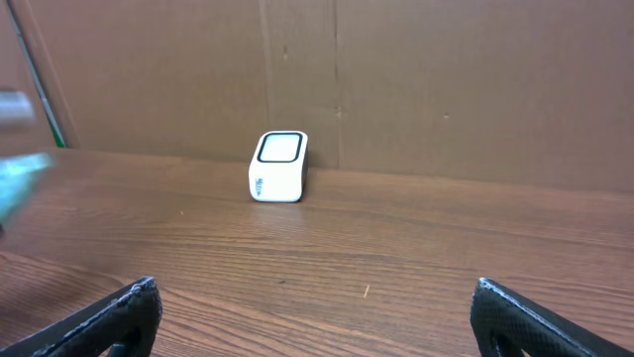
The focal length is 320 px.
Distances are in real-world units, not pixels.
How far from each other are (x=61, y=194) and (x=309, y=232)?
0.51 meters

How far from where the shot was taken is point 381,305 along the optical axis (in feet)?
1.08

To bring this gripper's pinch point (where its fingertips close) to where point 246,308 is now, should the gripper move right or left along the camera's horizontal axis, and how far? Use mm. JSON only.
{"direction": "left", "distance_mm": 71}

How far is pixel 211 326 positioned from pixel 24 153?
0.94 meters

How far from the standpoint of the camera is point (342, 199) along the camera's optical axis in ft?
1.78

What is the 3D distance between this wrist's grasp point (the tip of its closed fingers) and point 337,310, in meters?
0.25

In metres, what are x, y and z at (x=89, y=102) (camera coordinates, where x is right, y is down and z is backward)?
(-0.612, -0.203, -0.868)

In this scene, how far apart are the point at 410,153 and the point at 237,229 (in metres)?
0.35

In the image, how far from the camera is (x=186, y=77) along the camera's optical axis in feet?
2.33

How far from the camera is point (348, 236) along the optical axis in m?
0.44

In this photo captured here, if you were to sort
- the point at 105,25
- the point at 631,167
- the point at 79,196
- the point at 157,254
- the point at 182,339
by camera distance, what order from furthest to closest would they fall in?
1. the point at 105,25
2. the point at 79,196
3. the point at 631,167
4. the point at 157,254
5. the point at 182,339

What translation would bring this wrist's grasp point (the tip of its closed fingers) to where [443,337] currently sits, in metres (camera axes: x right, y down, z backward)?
(0.118, 0.112, -0.197)

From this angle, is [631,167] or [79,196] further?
[79,196]

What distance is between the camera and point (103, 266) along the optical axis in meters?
0.41

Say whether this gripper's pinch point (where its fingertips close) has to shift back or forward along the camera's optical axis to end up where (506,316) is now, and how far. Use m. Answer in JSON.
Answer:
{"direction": "back", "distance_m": 0.018}

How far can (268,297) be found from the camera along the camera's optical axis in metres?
0.35

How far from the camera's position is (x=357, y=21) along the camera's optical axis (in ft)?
1.79

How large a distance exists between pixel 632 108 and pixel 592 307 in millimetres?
345

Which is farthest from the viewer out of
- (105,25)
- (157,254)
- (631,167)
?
(105,25)

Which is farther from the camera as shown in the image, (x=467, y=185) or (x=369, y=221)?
(x=467, y=185)

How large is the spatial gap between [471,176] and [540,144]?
11.8 cm

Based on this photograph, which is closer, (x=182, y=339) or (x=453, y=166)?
(x=182, y=339)

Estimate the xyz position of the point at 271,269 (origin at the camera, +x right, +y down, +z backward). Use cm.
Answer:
(-5.1, 11.2, -39.1)

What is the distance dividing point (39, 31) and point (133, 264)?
31.80 inches

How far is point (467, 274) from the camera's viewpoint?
0.36 metres

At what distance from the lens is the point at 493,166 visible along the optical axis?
0.57 meters

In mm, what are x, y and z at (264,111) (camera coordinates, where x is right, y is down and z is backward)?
(-103, -137, -673)
